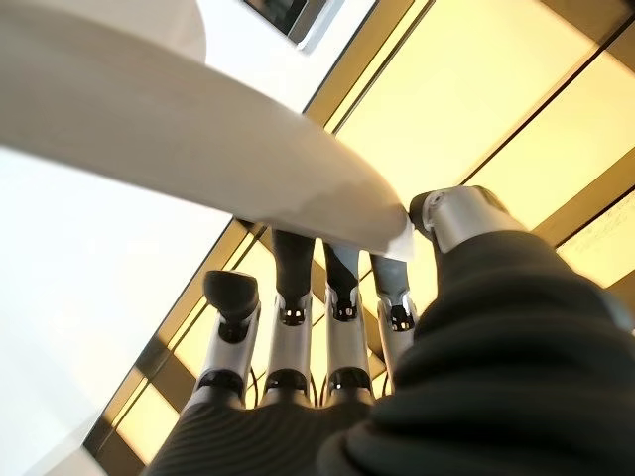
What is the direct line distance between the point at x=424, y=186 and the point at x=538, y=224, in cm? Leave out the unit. 17.7
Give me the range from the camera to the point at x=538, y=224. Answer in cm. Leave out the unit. 46.8
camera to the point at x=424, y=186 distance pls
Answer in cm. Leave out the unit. 50.0
